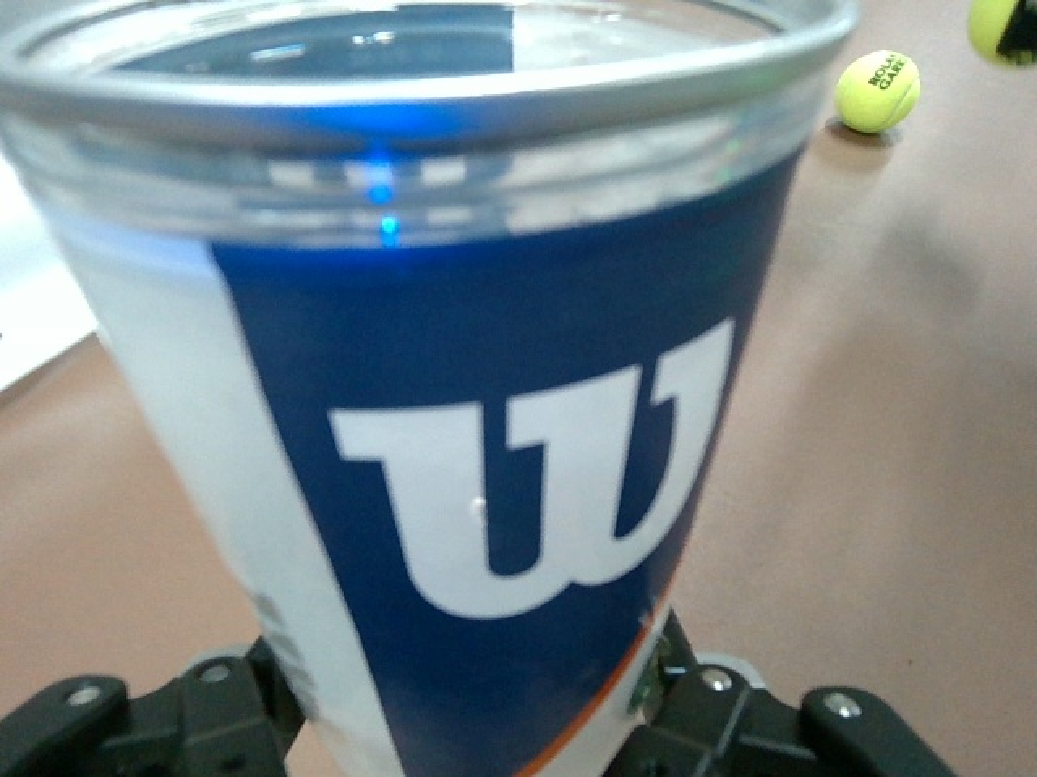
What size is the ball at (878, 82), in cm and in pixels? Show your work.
Physical size ≈ 7.0 cm
Endpoints: (878, 50), (878, 131)
Size in the image = 131 − 50 = 81 px
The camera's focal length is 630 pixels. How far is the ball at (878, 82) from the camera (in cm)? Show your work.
Depth = focal length × physical size ÷ size in the image = 630 × 7.0 ÷ 81 = 54.4 cm
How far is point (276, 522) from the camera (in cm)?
6.9
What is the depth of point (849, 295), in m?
0.43
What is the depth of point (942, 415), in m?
0.36
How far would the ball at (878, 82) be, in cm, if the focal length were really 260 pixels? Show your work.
Depth = focal length × physical size ÷ size in the image = 260 × 7.0 ÷ 81 = 22.5 cm
